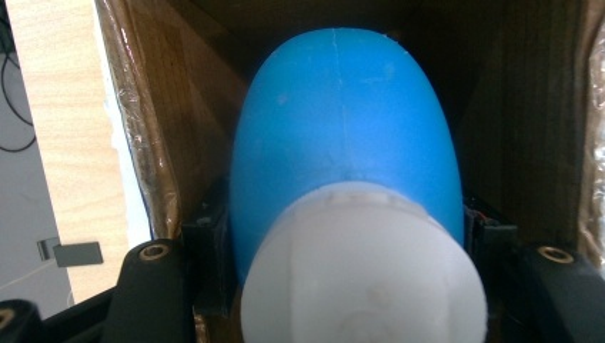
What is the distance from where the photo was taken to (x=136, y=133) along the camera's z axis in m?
0.063

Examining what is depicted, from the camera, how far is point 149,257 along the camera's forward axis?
0.069 metres

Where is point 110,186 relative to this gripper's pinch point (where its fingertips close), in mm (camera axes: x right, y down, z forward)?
(-181, 5, 161)

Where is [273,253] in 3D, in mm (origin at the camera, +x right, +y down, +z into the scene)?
(-6, 15, 58)

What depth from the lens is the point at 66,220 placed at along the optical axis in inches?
11.23

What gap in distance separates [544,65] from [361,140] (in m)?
0.048

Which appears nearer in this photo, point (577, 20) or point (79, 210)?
point (577, 20)

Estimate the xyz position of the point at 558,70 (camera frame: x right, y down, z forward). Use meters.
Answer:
(0.057, -0.023, 0.069)

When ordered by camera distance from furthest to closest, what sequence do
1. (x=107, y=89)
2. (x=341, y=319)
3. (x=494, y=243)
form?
(x=107, y=89) > (x=494, y=243) > (x=341, y=319)

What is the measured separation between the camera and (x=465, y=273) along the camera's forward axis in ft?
0.182

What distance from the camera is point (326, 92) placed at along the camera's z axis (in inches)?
2.97

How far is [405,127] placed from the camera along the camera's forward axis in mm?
75

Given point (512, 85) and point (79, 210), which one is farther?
point (79, 210)

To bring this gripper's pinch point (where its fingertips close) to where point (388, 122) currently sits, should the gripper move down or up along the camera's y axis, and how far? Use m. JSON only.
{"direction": "up", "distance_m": 0.019}

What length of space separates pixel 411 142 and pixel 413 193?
0.040 feet

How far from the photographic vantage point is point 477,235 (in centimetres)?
7.8

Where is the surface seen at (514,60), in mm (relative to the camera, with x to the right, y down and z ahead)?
(59, -31, 85)

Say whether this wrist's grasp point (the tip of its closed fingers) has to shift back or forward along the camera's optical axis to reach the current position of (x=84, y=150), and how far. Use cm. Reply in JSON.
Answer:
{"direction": "forward", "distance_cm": 15.8}

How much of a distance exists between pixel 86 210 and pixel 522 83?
330mm

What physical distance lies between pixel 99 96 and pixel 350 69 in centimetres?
26.3

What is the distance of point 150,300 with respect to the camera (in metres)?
0.058

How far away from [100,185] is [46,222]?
3.481ft

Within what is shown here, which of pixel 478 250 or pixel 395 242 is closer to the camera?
pixel 395 242

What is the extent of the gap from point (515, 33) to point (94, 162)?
0.308 meters

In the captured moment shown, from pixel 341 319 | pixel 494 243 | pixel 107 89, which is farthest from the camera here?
pixel 107 89

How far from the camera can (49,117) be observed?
0.269m

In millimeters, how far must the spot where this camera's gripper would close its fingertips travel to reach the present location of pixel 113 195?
242
